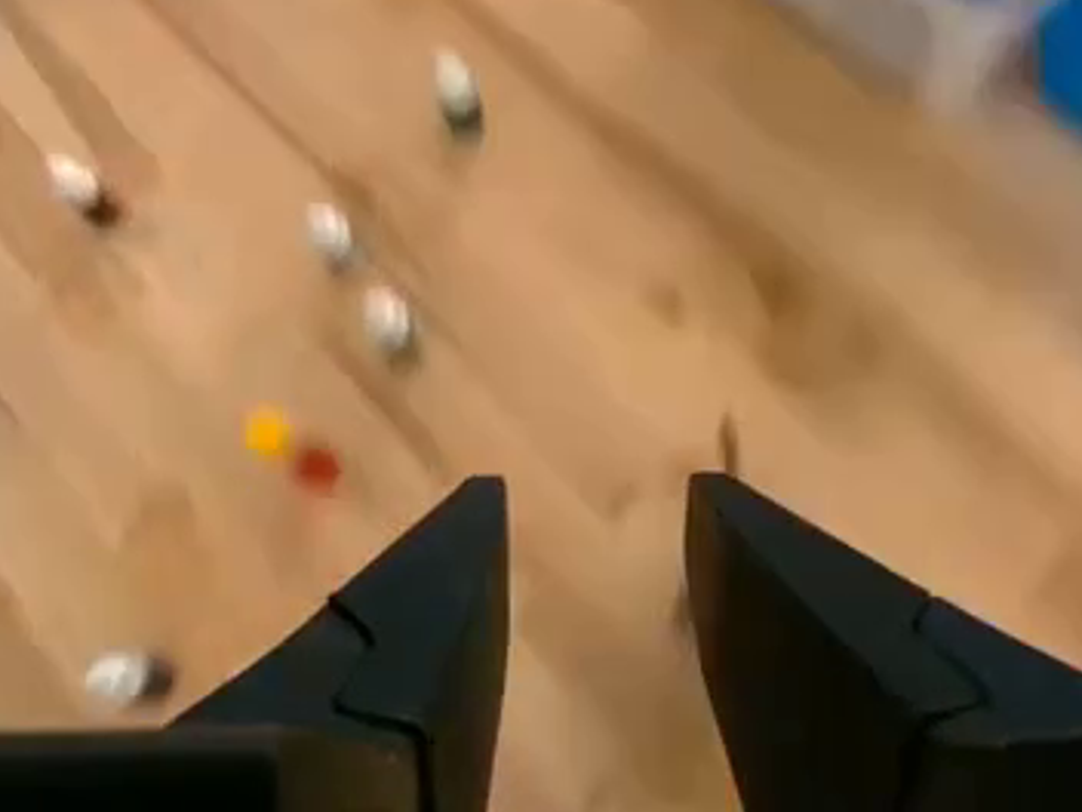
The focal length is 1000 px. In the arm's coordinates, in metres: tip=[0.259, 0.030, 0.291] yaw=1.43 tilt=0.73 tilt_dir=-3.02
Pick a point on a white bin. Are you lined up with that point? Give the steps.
White bin: at (935, 23)
Going straight down, the gripper lands at: (726, 655)
Offset right in the image: about 0.099 m
Offset up in the image: about 0.235 m
Image right, in the arm's axes = (cos(yaw), sin(yaw)) = (cos(1.43), sin(1.43)) = (0.140, 0.990)
Image up, in the arm's axes = (-sin(yaw), cos(yaw)) = (-0.990, 0.140)
Move = offset right * image right + offset up * image up = 0.099 * (0.140, 0.990) + 0.235 * (-0.990, 0.140) = (-0.219, 0.131) m
Target = tip + move = (0.259, 0.030) + (-0.219, 0.131) = (0.040, 0.161) m
Length of the move = sqrt((-0.219)^2 + 0.131^2) = 0.255 m
Lined up (within 0.02 m)? 0.255 >= 0.02, so no
